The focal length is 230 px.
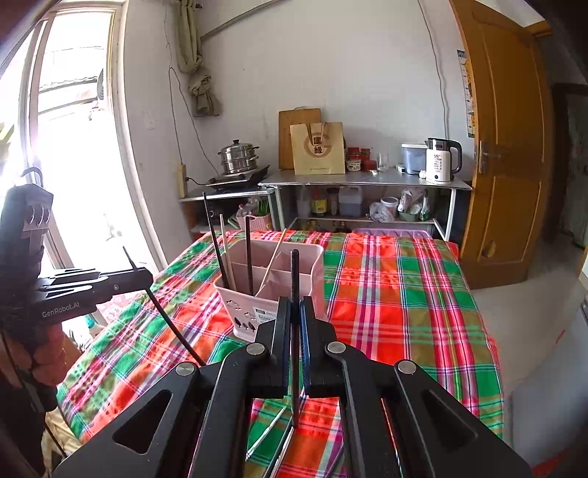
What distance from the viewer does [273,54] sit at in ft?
4.009

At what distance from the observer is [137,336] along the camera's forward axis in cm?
36.2

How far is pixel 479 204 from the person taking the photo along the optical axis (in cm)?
93.9

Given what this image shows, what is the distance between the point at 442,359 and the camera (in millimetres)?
254

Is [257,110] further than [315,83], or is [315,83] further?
[257,110]

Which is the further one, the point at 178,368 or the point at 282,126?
the point at 282,126

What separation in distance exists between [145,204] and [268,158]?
0.966 metres

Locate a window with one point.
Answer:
(74,147)

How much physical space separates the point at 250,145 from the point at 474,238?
1.565 meters

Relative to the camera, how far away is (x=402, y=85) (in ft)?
3.606

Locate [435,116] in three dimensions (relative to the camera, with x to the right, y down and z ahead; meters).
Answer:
(0.981, -0.891, 1.129)

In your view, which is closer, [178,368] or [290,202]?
[178,368]

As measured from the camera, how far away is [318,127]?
119.0 centimetres

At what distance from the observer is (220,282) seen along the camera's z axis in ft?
1.103

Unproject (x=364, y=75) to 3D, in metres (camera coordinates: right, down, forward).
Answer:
(0.492, -1.164, 1.150)

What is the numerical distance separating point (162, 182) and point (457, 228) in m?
1.904

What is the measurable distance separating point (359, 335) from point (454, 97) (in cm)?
168.9

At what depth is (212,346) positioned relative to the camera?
13.49 inches
